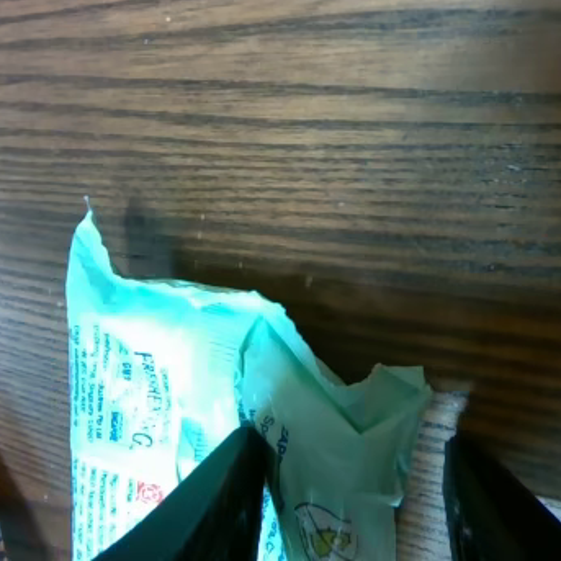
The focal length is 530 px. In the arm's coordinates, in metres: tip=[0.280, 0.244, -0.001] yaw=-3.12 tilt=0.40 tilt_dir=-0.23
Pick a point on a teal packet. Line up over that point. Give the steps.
Teal packet: pixel (195, 362)
Spot straight below the gripper: (359, 458)
Offset right in the image: about -0.028 m
Offset up in the image: about 0.018 m
Image right, in the arm's axes = (cos(yaw), sin(yaw)) = (cos(-3.12), sin(-3.12)) = (-1.000, -0.022)
Image up, in the arm's axes = (-sin(yaw), cos(yaw)) = (0.022, -1.000)
Move = offset right * image right + offset up * image up = -0.028 * (-1.000, -0.022) + 0.018 * (0.022, -1.000) = (0.028, -0.017) m
New position = tip + move = (0.280, 0.244) + (0.028, -0.017) = (0.308, 0.227) m
Length of the move = sqrt(0.028^2 + (-0.017)^2) = 0.033 m
Lined up before moving (within 0.02 m)? 0.033 >= 0.02, so no
